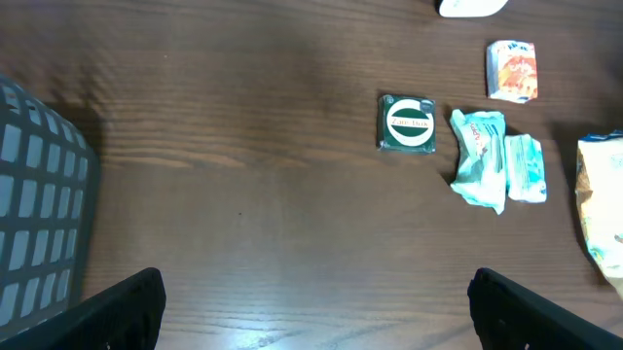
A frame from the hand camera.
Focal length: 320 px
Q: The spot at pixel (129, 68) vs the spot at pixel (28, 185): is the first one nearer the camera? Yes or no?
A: no
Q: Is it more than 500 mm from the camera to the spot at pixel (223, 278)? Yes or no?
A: no
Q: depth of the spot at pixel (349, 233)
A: 363 mm
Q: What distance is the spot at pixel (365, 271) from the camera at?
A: 358 mm
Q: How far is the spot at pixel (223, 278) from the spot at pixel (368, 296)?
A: 161 mm
